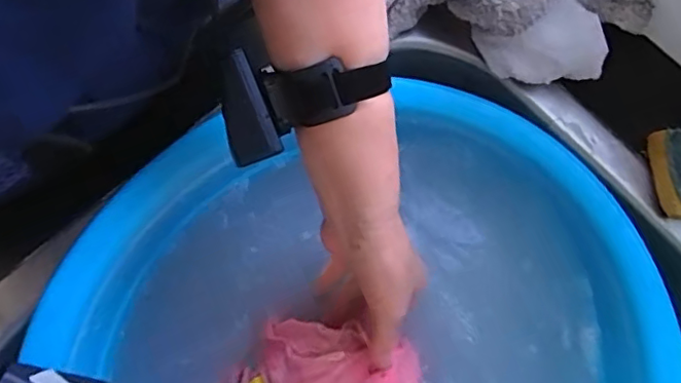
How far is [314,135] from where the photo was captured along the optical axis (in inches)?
14.57

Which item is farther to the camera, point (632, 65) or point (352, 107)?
point (632, 65)

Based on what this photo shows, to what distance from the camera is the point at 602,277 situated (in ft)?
1.58

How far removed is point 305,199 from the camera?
0.51 meters

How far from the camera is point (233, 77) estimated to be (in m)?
0.37

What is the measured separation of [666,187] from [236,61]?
0.33 metres

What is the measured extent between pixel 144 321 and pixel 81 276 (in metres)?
0.08

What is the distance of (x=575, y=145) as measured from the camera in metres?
0.48

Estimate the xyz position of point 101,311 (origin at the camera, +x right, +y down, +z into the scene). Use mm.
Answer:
(-180, 88, 462)

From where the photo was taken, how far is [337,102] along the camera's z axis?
35.3cm

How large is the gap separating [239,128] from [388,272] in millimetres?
134

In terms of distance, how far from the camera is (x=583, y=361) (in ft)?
1.62

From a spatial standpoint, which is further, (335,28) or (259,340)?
(259,340)

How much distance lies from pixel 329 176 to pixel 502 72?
0.18 m

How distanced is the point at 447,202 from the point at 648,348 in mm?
177

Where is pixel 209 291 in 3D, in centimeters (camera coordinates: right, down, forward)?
(-10.8, 8.0, 50.3)

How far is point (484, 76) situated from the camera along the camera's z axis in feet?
1.61

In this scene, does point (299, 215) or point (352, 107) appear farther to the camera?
point (299, 215)

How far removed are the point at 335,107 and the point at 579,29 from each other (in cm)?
21.8

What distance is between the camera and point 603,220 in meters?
0.47

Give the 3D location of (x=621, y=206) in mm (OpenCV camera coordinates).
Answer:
(221, 10, 472)
